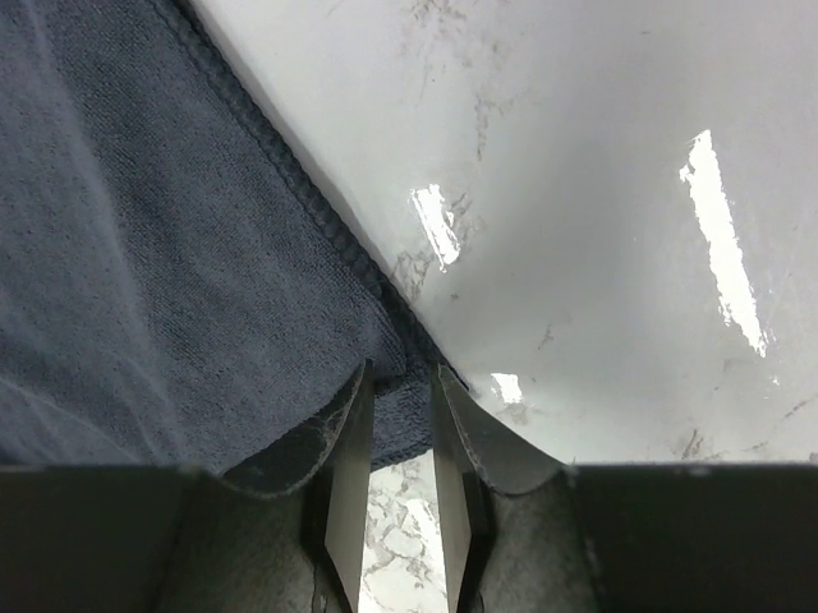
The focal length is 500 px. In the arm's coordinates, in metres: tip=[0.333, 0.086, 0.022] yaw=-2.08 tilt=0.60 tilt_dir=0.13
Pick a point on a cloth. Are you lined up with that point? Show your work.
Cloth: pixel (192, 303)
Where the gripper would land, going straight down: (410, 364)
Gap right in the picture ≈ -0.082 m
Gap up in the picture ≈ 0.010 m
Picture right, in the arm's axes = (cos(yaw), sin(yaw)) = (cos(-2.08), sin(-2.08)) = (-0.487, -0.873)
Picture up, in the arm's axes = (-sin(yaw), cos(yaw)) = (0.873, -0.487)
Move = gap right · picture right + gap up · picture up = -0.082 · (-0.487, -0.873) + 0.010 · (0.873, -0.487) = (0.049, 0.067) m
New position = tip + move = (0.333, 0.086) + (0.049, 0.067) = (0.382, 0.153) m
Distance to move = √(0.049² + 0.067²) = 0.083 m
Lined up (within 0.02 m)? 0.083 ≥ 0.02, so no
